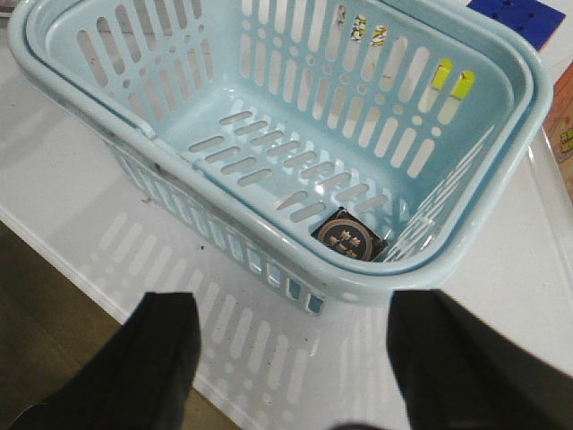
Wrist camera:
Q1. Looking at this photo, what's the depth of point 47,35? (in cm) Roughly is fine. Number only.
A1. 29

Q2. Any idea how far point 213,313 is from the small dark packet located at 349,238? (in cm) Roughly is fine. Number only.
A2. 14

Q3. Point 47,360 or the small dark packet located at 349,238, which one's closer?
A3. small dark packet located at 349,238

Q4. From where the camera sits, does point 569,144 lie nearer than point 365,228?
A4. no

Q5. please estimate depth for point 213,313
(in cm) Roughly is fine. Number only.
A5. 38

Q6. From where this photo was taken, how far away is point 492,144? (in cm) Roughly is fine. Number only.
A6. 26

Q7. the depth at point 183,167? (in cm) Roughly is fine. Number only.
A7. 23

